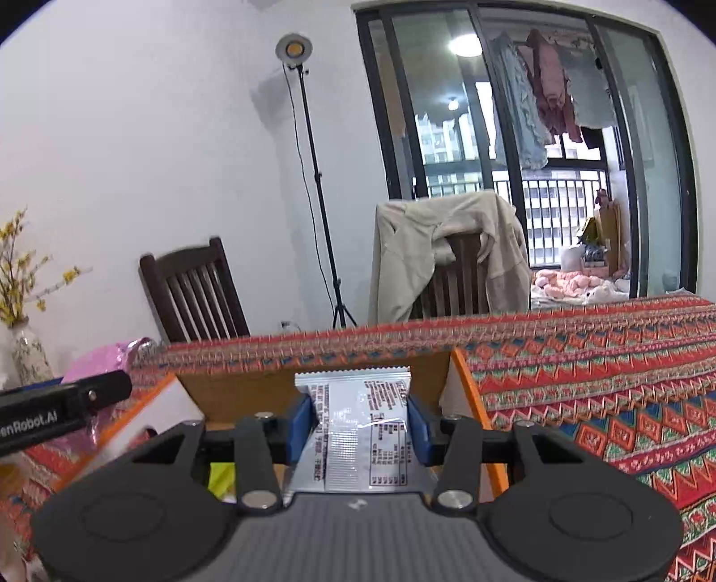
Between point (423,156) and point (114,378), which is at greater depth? point (423,156)
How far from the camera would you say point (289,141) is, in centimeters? 165.4 cm
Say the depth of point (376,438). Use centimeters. 11.5 cm
